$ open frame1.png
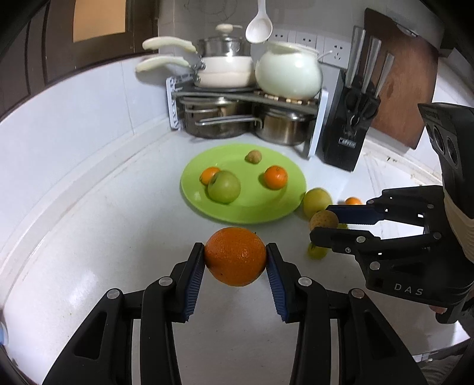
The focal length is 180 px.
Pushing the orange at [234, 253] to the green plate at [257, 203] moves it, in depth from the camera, farther
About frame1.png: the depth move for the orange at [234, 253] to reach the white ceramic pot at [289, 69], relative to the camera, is farther
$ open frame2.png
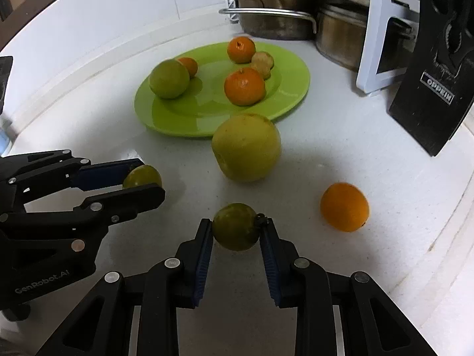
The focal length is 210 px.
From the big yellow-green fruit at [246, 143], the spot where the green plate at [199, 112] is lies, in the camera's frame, 0.05 m left, 0.05 m up and 0.08 m forward.
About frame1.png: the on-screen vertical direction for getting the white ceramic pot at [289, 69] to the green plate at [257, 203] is down
